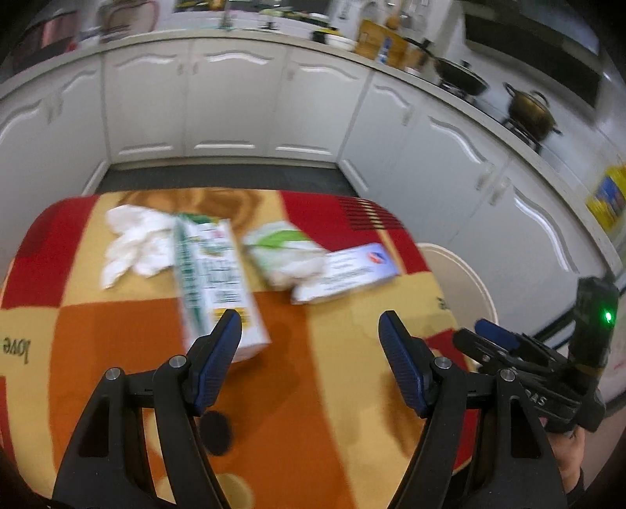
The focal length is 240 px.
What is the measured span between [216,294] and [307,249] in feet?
0.29

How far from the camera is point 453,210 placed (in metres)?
0.73

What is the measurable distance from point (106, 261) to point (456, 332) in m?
0.34

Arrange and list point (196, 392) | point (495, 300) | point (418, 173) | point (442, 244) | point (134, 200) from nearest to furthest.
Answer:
point (196, 392) → point (134, 200) → point (495, 300) → point (442, 244) → point (418, 173)

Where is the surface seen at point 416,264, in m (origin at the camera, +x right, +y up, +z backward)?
(0.143, -0.012, -0.302)

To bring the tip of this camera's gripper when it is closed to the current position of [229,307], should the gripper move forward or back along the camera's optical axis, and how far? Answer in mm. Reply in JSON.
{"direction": "forward", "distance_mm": 26}

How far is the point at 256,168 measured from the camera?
128.4 cm

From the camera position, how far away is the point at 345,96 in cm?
109.7

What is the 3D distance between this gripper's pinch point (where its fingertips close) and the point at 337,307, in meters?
0.10

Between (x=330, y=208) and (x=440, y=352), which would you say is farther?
(x=330, y=208)

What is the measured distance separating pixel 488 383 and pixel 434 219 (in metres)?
0.89

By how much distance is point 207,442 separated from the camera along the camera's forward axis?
121mm

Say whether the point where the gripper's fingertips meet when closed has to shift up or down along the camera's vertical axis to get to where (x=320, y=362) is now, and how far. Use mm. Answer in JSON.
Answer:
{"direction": "down", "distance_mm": 54}

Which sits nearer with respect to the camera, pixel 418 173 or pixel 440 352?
pixel 440 352

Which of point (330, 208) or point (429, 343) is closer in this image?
point (429, 343)

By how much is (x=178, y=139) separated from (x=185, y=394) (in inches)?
52.37

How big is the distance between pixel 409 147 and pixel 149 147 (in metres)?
1.28

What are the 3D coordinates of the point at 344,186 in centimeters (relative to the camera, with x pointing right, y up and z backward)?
(21.0, 41.5, -138.8)

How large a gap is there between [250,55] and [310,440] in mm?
1274

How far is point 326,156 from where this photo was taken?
1.40 metres

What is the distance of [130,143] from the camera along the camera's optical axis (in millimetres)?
907

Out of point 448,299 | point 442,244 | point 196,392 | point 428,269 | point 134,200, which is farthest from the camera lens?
point 442,244

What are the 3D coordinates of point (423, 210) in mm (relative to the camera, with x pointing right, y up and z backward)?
(451, 182, -874)

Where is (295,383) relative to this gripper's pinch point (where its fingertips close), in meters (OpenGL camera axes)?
(-0.011, -0.066, -0.041)

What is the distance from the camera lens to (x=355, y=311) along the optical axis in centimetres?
23.0

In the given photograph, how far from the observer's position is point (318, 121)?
3.925 feet

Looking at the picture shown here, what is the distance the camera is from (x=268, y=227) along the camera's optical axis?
23.8cm
